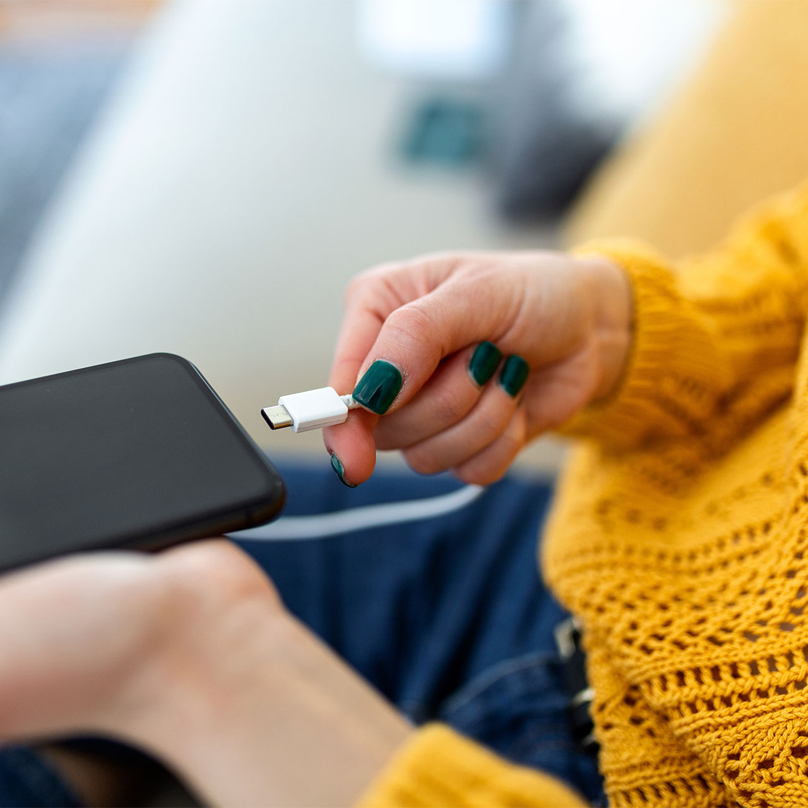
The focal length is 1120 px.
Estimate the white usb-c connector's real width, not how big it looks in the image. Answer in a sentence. The estimated width of the white usb-c connector is 1.2 cm.
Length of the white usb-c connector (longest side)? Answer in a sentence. The real-world length of the white usb-c connector comes to approximately 3.0 cm.
